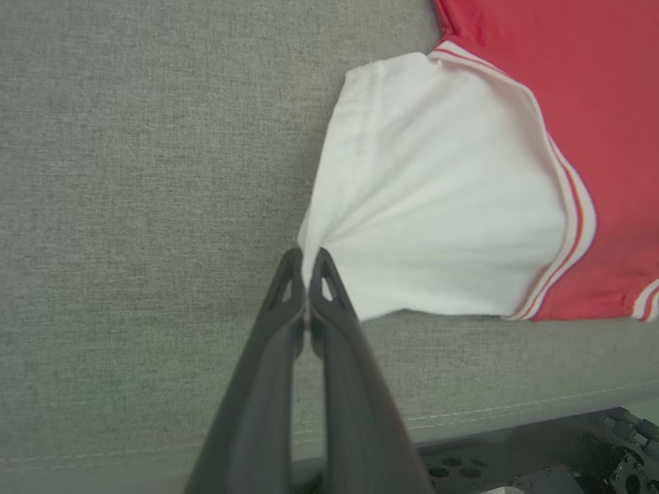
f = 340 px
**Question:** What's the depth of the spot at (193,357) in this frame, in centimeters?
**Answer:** ~13.1 cm

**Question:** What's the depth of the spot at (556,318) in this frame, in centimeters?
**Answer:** ~18.6 cm

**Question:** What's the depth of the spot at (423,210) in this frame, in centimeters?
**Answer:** ~15.1 cm

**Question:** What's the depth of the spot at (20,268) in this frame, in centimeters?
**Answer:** ~11.0 cm

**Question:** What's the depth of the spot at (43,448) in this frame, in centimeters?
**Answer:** ~11.2 cm

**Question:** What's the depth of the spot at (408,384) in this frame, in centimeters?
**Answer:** ~16.0 cm

